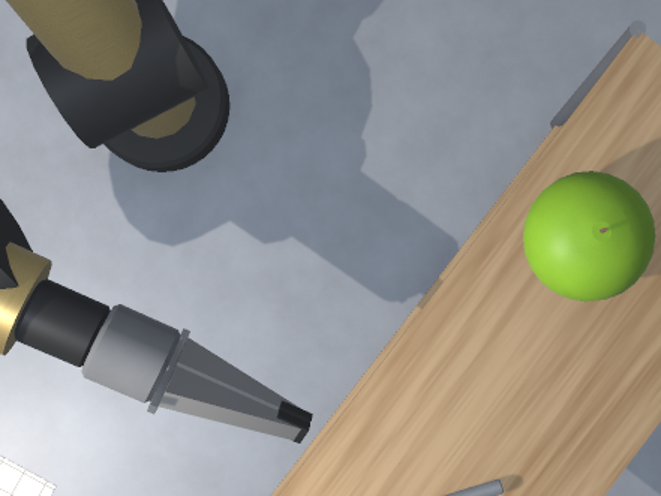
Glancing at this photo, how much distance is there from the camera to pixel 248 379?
2.475 ft

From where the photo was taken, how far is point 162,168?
94.4 centimetres

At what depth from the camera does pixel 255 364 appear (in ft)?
3.12

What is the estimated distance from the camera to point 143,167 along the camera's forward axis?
37.08 inches

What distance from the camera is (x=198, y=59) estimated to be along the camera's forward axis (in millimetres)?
939

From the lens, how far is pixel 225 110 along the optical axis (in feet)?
3.10

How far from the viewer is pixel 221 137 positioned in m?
0.96

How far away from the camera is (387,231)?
952mm

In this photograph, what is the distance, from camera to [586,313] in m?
0.63

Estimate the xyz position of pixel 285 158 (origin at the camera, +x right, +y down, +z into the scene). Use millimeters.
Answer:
(-43, -87, 963)
